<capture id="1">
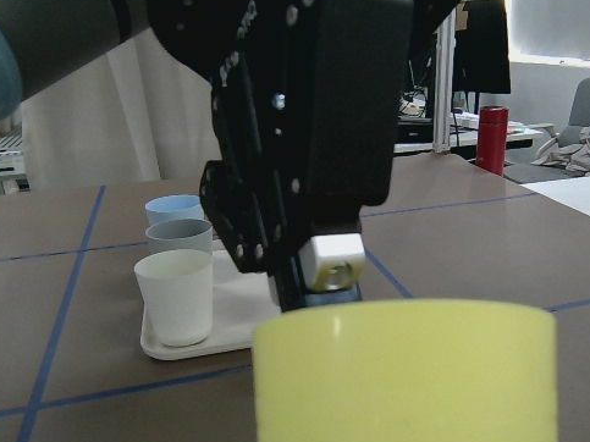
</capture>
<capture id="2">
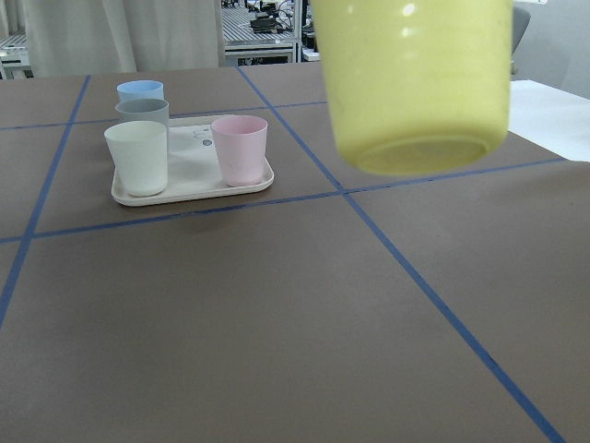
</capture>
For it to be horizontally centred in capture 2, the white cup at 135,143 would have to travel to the right.
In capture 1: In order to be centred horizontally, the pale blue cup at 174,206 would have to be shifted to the right.
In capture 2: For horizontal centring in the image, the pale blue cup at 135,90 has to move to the right.
